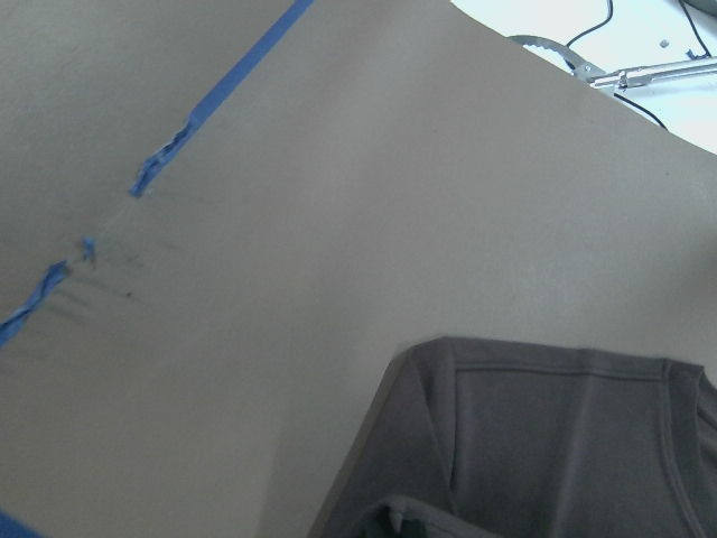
1. What distance separates the spot at pixel (226, 510) from the spot at pixel (570, 350), in cm? Tell me briefly.
Somewhere around 19.8cm.
2. How far into the scene is the spot at pixel (469, 195), counting from the camera, in cm? Tell me briefly.
32.0cm.
3. Camera-to-spot at pixel (629, 360) range, in cm? Tell me briefly.
30.0cm, roughly.
4. Tell which is farther away: the spot at pixel (329, 303) or the spot at pixel (601, 195). Answer in a sentence.
That's the spot at pixel (601, 195).
5. Depth of the spot at pixel (138, 243) from the viewer, in cm? Tell me briefly.
Somewhere near 25.9cm.
6. Quick one: depth of the spot at pixel (226, 510), in cm? Tell me briefly.
About 22.1cm.
7. For the log: distance between the spot at pixel (469, 195) and the spot at pixel (138, 243), in cm? Tell me briefly.
19.1cm
